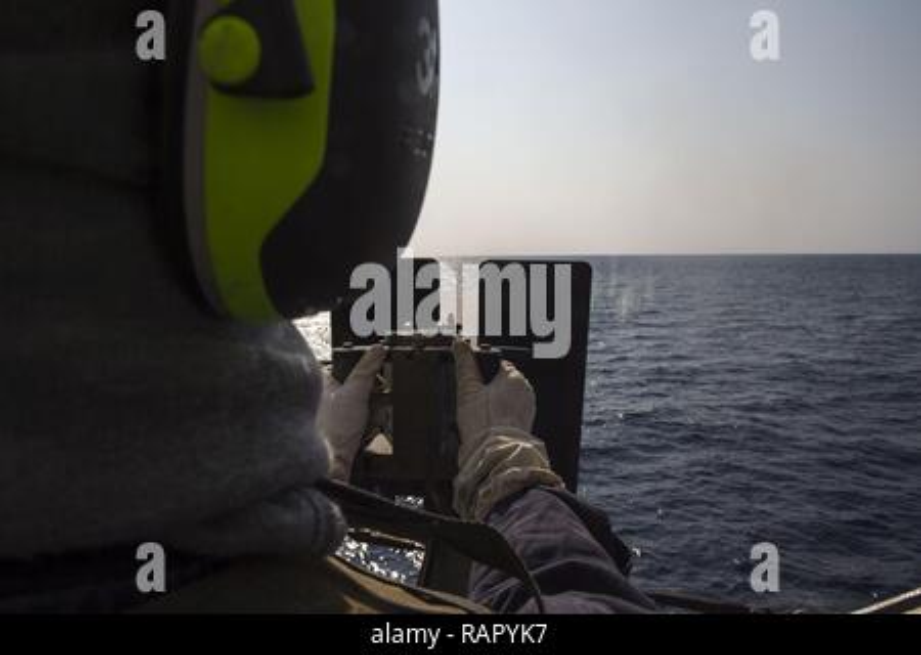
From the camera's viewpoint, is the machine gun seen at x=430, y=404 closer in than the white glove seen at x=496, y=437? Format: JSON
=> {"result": false}
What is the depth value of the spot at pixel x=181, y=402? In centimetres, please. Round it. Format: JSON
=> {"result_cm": 118}
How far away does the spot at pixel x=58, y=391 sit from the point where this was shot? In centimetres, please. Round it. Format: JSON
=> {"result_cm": 114}
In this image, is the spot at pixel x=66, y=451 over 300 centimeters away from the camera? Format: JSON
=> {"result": false}
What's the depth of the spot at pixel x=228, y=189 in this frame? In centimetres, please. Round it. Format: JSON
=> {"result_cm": 117}
